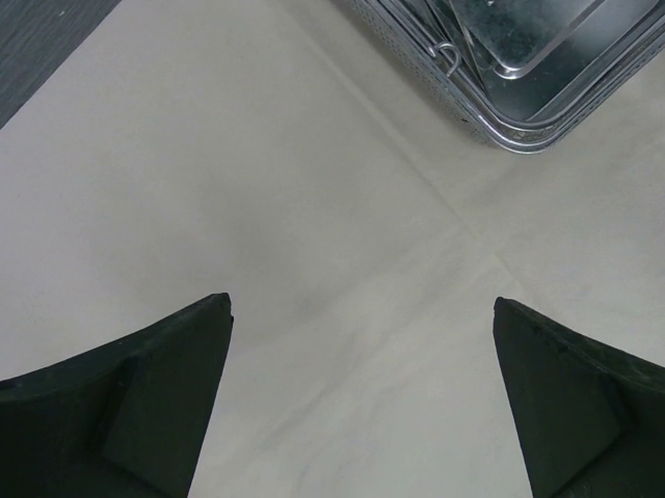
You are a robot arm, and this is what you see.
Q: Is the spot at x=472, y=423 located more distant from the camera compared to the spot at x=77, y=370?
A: yes
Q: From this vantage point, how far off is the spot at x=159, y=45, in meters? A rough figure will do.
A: 0.31 m
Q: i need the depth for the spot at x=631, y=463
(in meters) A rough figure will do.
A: 0.07 m
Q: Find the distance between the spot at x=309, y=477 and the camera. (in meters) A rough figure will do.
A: 0.34 m
